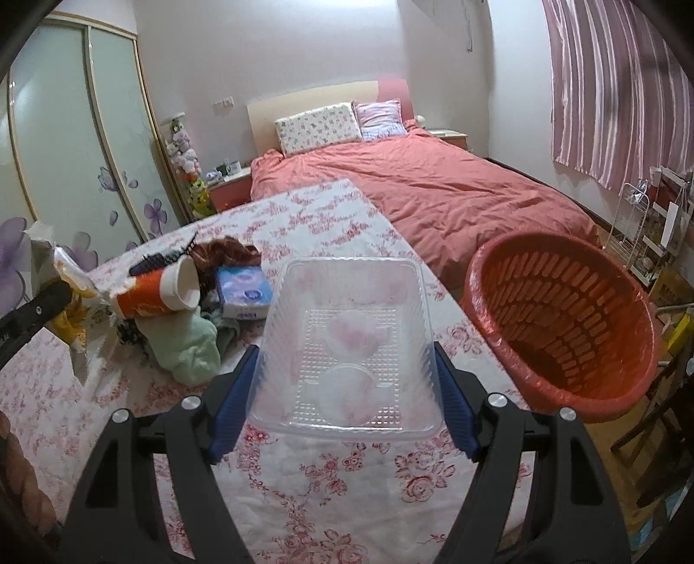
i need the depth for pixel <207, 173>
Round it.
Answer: Approximately 195 cm
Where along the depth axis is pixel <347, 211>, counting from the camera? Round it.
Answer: Approximately 41 cm
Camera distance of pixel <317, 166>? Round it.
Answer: Approximately 159 cm
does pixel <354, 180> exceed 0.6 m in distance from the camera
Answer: Yes
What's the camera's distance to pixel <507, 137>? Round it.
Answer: Approximately 225 cm
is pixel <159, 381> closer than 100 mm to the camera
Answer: No
